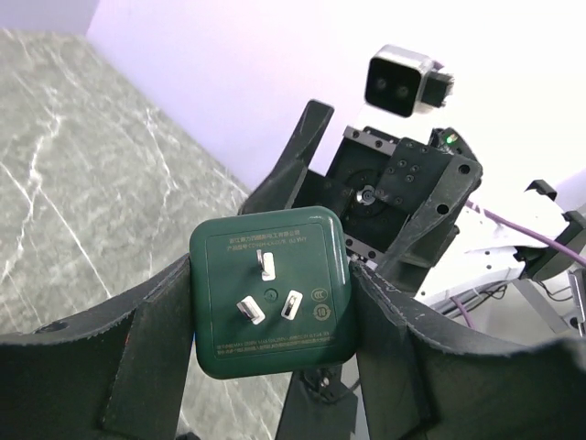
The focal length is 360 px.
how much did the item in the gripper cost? i can't tell its price from the photo.
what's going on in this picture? a black gripper is holding a dark green block with three metal prongs and gold text above a grey marbled surface, with another robot arm with a black gripper off to the right.
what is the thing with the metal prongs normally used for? plugging into a power outlet
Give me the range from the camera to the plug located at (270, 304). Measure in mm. The depth at the plug located at (270, 304) is 122 millimeters.
